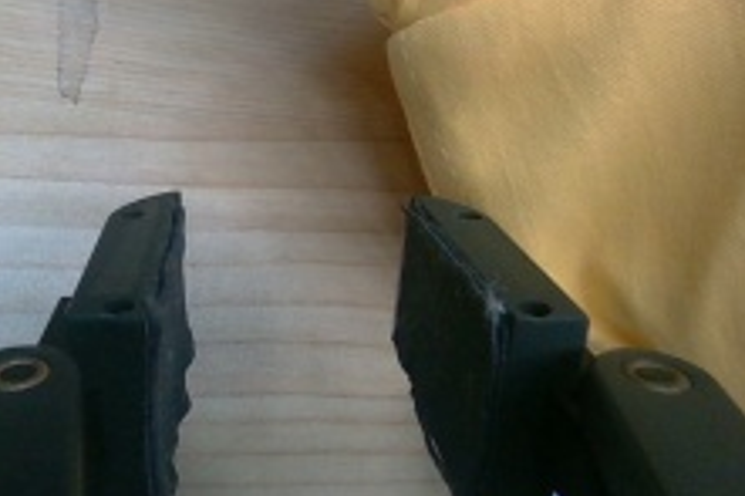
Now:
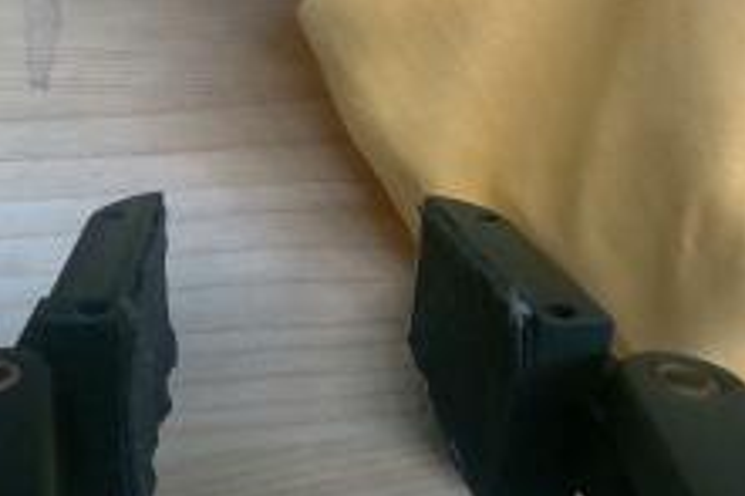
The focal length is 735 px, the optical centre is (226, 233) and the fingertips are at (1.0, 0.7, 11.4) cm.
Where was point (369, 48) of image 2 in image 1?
[470, 95]
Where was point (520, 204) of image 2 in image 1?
[623, 285]
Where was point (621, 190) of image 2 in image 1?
out of view
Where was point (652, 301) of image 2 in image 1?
out of view
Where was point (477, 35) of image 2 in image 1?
[600, 92]
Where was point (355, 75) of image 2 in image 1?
[449, 123]
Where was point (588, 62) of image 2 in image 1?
[729, 136]
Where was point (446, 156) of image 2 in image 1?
[544, 224]
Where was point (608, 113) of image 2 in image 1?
out of view
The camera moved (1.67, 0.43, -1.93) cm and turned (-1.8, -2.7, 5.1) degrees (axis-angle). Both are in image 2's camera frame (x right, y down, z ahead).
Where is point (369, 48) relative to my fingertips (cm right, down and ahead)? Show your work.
Same point in image 1: (470, 95)
Lens distortion: small
With the camera's turn undone = (470, 95) rotated by (1.8, 2.7, -5.1) degrees = (496, 45)
Shift in x = 496 − 369 = 127 px
Pixels from centre = 496 − 226 = 270 px
Depth = (focal length × move right − pixels from centre × move ahead) / shift = (735 × 1.67 − 270 × (-1.93)) / 127 = (1227.45 − (-521.1)) / 127 = 1748.55 / 127 = 13.8 cm
Right of the camera = (x − centre x) × depth / focal length = (369 − 226) × 13.8 / 735 = 2.7 cm
Down from the camera = (y − centre y) × depth / focal length = (48 − 233) × 13.8 / 735 = -3.5 cm
From the fingertips = (right, down, depth) − fingertips = (2.7, -3.5, 13.8) − (1.0, 0.7, 11.4) = (1.7, -4.2, 2.4) cm
Would the fingertips close on that exact spot? no
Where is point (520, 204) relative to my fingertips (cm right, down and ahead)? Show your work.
Same point in image 1: (623, 285)
Lens distortion: small
With the camera's turn undone = (623, 285) rotated by (1.8, 2.7, -5.1) degrees = (671, 225)
Shift in x = 671 − 520 = 151 px
Pixels from centre = 671 − 226 = 445 px
Depth = (focal length × move right − pixels from centre × move ahead) / shift = (735 × 1.67 − 445 × (-1.93)) / 151 = (1227.45 − (-858.85)) / 151 = 2086.3 / 151 = 13.8 cm
Right of the camera = (x − centre x) × depth / focal length = (520 − 226) × 13.8 / 735 = 5.5 cm
Down from the camera = (y − centre y) × depth / focal length = (204 − 233) × 13.8 / 735 = -0.5 cm
From the fingertips = (right, down, depth) − fingertips = (5.5, -0.5, 13.8) − (1.0, 0.7, 11.4) = (4.5, -1.2, 2.4) cm
Would the fingertips close on that exact spot? no
